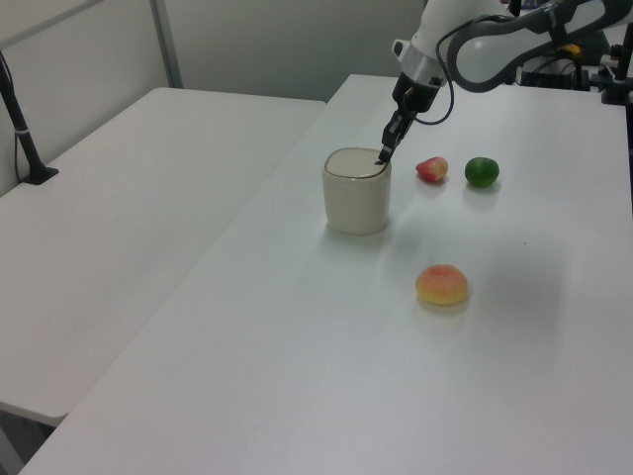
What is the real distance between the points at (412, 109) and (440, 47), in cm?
11.9
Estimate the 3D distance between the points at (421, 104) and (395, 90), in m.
0.056
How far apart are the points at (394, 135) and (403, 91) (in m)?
0.077
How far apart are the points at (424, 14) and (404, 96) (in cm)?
14.0
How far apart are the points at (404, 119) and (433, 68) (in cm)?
10.6
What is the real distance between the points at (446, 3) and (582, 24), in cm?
21.6
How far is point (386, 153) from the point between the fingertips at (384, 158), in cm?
2.3
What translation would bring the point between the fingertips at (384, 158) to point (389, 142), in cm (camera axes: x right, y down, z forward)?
0.3, -2.4, -5.6
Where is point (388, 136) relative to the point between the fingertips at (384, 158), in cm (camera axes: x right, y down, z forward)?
-0.2, -3.1, -8.0
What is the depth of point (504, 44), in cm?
87.5
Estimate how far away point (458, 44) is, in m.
0.908
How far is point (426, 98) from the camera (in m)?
1.062
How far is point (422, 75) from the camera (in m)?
1.027
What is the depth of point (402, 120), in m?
1.083
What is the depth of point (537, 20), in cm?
85.2
